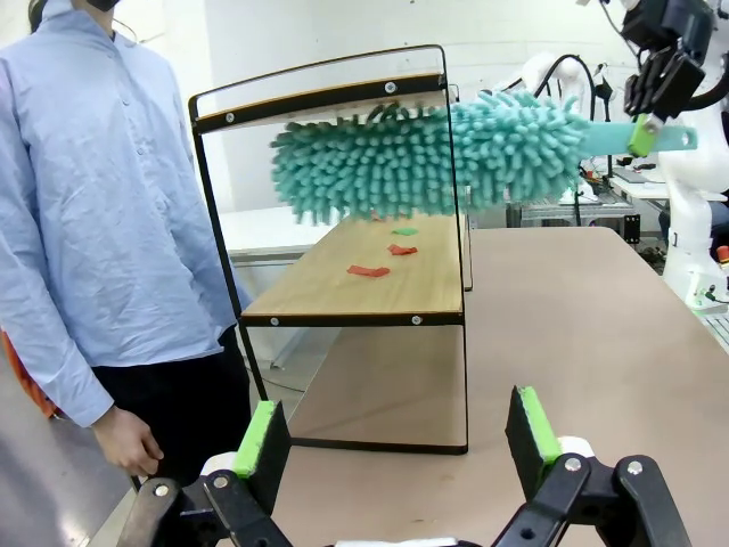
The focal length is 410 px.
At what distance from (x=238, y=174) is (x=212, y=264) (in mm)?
1417

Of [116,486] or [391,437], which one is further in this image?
[116,486]

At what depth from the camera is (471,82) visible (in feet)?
10.112

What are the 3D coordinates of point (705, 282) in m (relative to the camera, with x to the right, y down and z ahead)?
(0.802, 0.004, 0.734)

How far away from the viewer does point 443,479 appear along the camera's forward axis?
0.353 meters

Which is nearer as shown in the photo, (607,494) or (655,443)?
(607,494)

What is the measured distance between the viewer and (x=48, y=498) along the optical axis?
1289 mm

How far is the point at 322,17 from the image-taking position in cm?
306.8

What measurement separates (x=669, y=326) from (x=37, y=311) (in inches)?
35.70

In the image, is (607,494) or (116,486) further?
(116,486)

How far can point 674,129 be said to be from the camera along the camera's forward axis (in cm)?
29.4

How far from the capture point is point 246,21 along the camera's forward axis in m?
1.992

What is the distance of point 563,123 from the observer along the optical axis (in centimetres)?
29.7

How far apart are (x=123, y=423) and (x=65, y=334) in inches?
6.28

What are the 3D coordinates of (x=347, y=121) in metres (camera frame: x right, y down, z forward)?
(-0.015, -0.136, 0.337)

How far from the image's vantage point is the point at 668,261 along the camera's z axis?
811 mm

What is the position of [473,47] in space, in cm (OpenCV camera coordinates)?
(89.7, -192.8, 296.2)

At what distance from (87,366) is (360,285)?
41.1cm

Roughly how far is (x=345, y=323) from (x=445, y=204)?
131 millimetres

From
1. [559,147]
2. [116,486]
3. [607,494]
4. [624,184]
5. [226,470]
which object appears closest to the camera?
[607,494]

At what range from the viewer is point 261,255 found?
1218 millimetres

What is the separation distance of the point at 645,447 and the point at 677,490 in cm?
6.6

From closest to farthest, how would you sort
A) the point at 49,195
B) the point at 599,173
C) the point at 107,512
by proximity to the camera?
1. the point at 49,195
2. the point at 107,512
3. the point at 599,173
